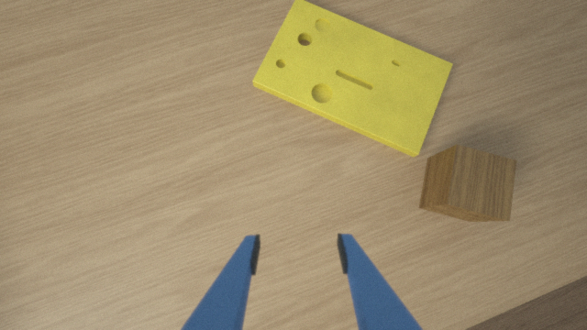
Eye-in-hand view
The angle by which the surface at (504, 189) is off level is 0°.
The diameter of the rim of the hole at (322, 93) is 2.3 cm.
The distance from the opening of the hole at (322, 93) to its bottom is 0.9 cm.
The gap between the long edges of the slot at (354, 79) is 0.8 cm.
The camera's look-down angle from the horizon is 78°.
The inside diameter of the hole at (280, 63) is 1.1 cm.
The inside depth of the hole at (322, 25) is 0.4 cm.
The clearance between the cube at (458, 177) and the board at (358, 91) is 1.4 cm.
